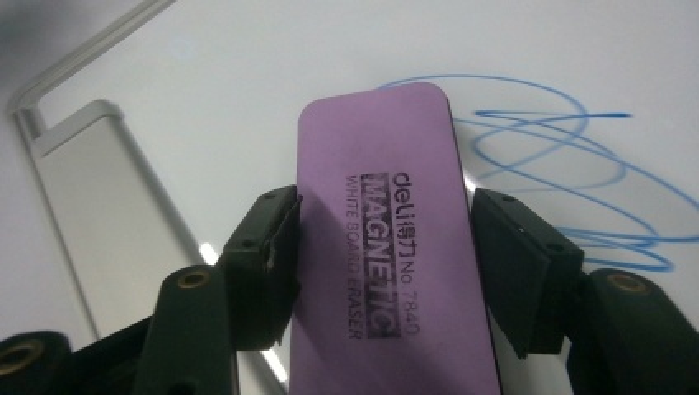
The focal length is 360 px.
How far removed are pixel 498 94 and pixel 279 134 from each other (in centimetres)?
9.4

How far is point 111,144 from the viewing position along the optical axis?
0.575ft

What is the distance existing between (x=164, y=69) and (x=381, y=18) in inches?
4.80

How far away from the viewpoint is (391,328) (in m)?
0.08

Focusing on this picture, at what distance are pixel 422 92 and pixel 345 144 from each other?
0.03 metres

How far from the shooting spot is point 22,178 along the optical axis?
0.615 feet

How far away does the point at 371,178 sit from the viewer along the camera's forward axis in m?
0.09

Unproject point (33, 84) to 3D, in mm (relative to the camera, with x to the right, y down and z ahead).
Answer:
(-194, -70, 220)

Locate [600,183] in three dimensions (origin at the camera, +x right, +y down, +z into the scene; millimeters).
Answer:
(86, -5, 121)

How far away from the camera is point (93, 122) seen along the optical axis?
18.4 centimetres

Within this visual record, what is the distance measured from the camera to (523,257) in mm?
70

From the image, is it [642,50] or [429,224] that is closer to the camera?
[429,224]

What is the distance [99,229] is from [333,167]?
0.406 ft

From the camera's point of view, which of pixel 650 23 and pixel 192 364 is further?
pixel 650 23

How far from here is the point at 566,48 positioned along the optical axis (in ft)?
0.48

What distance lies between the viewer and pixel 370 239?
8.7cm
